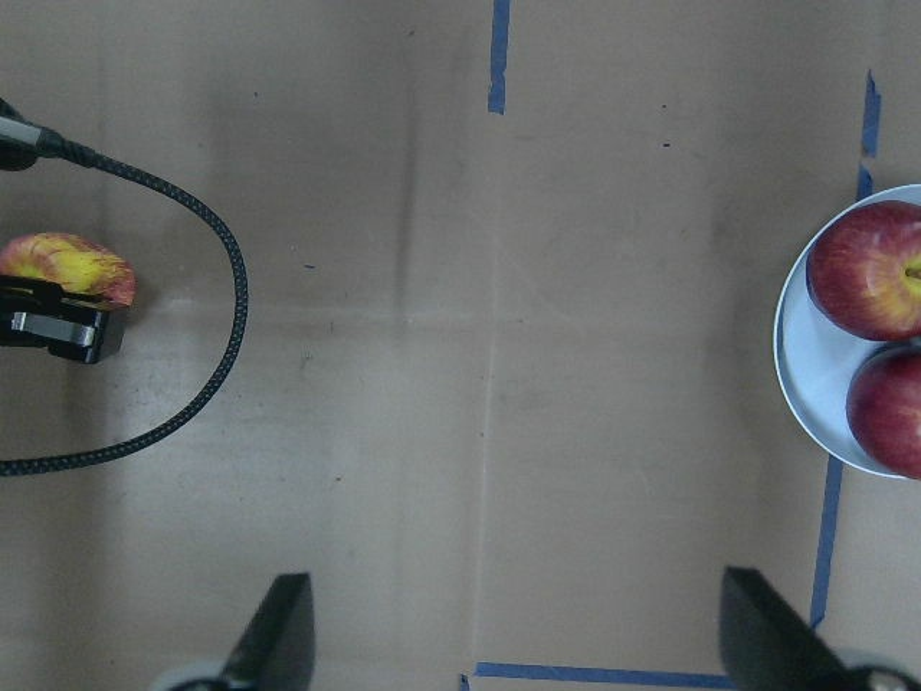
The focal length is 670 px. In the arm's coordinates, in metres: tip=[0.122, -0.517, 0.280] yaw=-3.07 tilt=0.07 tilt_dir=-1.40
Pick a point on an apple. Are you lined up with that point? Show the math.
Apple: at (865, 259)
Where the gripper would land: (489, 420)
Error right in the picture: about 0.200 m
Error up in the picture: about 0.093 m
Picture right, in the arm's axes = (cos(yaw), sin(yaw)) = (cos(-3.07), sin(-3.07)) = (-0.997, -0.072)
Picture up, in the arm's axes = (-sin(yaw), cos(yaw)) = (0.072, -0.997)
Move = error right * picture right + error up * picture up = 0.200 * (-0.997, -0.072) + 0.093 * (0.072, -0.997) = (-0.193, -0.107) m
Target = tip + move = (0.122, -0.517) + (-0.193, -0.107) = (-0.071, -0.624) m
Length of the move = sqrt((-0.193)^2 + (-0.107)^2) = 0.221 m
Lined up (within 0.02 m)? 0.221 >= 0.02, so no
